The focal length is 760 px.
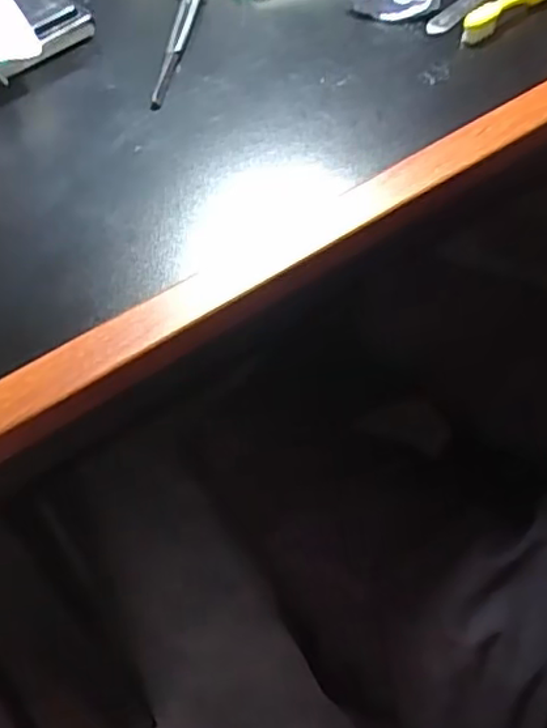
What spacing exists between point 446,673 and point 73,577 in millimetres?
632

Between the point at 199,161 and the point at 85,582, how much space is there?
2.524 feet

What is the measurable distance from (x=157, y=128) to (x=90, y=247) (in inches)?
3.46

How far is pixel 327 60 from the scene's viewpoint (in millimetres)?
447

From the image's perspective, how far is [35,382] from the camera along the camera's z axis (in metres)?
0.324

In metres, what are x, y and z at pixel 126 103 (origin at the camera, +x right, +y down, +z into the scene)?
(-0.081, -0.144, 0.418)

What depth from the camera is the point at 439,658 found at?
0.521 meters

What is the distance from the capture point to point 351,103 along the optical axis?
42.8cm

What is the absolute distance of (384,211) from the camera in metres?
0.382

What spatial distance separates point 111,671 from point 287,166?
2.684ft

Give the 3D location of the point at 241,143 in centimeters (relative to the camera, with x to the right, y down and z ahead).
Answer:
(-1.7, -11.9, 40.9)

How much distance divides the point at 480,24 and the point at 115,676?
0.886m

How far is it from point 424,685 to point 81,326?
35.5 cm

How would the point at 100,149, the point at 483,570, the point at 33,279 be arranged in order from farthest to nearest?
1. the point at 483,570
2. the point at 100,149
3. the point at 33,279

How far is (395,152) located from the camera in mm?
407

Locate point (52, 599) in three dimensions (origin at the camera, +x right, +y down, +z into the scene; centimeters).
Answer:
(-29.1, 31.0, 99.8)

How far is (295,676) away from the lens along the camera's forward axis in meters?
1.042

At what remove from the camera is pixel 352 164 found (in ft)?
1.320

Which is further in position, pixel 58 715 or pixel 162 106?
pixel 58 715

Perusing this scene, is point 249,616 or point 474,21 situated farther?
point 249,616

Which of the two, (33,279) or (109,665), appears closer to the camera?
(33,279)

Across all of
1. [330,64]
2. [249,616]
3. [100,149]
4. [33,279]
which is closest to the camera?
[33,279]

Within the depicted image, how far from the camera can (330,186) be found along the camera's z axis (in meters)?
0.391
